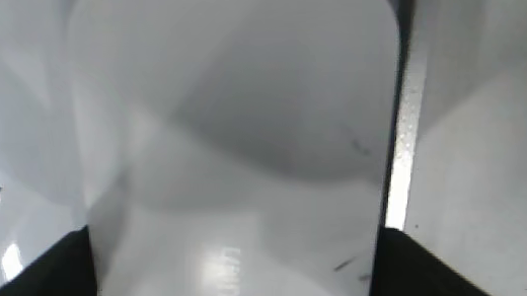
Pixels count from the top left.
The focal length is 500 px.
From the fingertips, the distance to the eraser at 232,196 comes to 0.028 meters.
